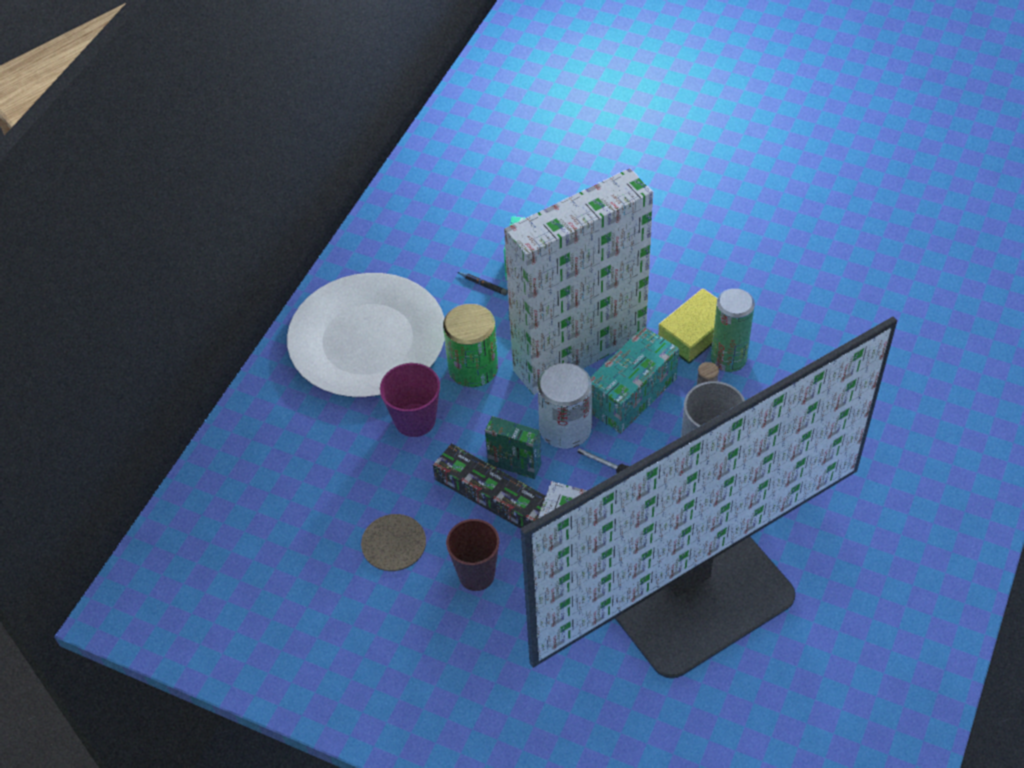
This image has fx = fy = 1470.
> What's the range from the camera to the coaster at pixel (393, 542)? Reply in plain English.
The camera is 6.5 ft from the coaster at pixel (393, 542).
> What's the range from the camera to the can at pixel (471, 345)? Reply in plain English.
The camera is 6.8 ft from the can at pixel (471, 345).
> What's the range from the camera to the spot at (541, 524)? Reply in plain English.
The camera is 5.1 ft from the spot at (541, 524).
